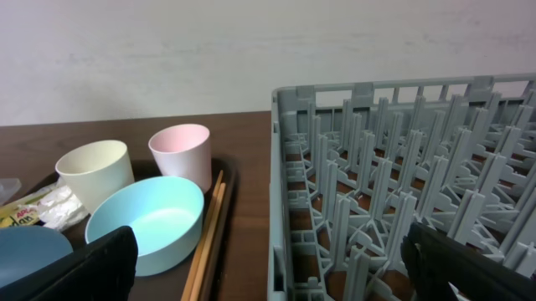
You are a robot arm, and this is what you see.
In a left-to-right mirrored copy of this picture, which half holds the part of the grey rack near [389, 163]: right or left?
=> left
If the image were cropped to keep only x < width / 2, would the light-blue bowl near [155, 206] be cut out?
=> no
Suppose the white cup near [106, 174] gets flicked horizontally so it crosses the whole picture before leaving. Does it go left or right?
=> right
